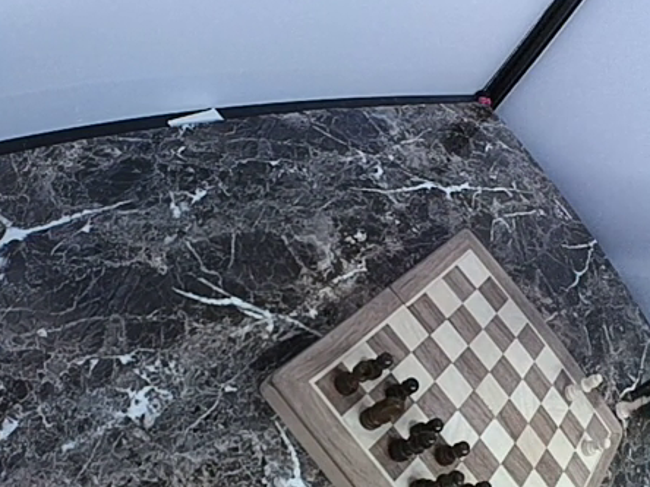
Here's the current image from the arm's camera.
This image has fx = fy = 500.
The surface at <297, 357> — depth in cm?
34.9
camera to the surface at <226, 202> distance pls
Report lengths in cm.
43.5
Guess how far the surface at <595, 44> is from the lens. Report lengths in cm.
72.0
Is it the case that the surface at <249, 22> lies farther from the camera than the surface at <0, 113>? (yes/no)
Yes
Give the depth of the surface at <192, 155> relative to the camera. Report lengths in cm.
45.1
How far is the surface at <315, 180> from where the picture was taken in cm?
50.3
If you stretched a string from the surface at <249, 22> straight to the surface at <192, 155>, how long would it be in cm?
14.2
